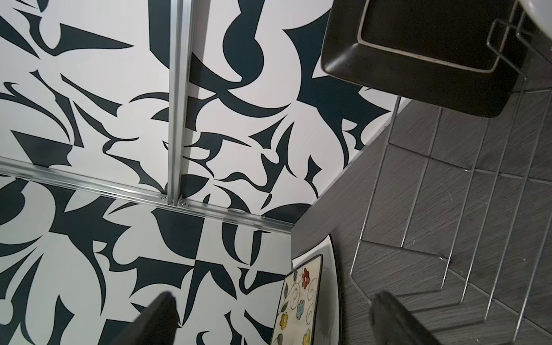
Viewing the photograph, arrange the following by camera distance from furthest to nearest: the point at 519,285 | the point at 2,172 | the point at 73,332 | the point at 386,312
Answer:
the point at 2,172, the point at 73,332, the point at 519,285, the point at 386,312

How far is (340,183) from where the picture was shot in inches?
24.48

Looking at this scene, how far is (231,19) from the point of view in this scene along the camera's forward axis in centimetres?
40.2

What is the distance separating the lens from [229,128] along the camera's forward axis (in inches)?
23.17

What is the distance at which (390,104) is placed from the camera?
506mm

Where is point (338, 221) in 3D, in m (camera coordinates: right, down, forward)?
(0.142, 0.104, 0.594)

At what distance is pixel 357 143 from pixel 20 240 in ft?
2.854

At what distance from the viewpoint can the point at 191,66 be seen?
0.469 metres

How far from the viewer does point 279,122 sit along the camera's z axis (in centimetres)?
56.6

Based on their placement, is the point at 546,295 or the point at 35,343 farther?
the point at 35,343

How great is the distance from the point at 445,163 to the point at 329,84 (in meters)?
0.240

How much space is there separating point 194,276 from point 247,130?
0.440 meters

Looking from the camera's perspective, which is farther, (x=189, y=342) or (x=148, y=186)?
(x=148, y=186)

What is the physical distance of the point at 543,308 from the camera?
23.3cm

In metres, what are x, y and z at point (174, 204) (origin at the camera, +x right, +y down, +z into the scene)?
(-0.318, 0.092, 0.802)

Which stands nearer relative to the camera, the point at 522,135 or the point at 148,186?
the point at 522,135

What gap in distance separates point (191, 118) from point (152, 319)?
0.537 metres

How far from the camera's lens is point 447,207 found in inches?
13.43

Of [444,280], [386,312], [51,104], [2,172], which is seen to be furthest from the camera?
[2,172]

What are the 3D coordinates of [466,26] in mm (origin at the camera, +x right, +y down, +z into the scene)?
(190, -137, 248)

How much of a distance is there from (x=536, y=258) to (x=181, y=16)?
19.71 inches

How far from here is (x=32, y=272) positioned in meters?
0.628

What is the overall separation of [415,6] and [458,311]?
0.319 metres
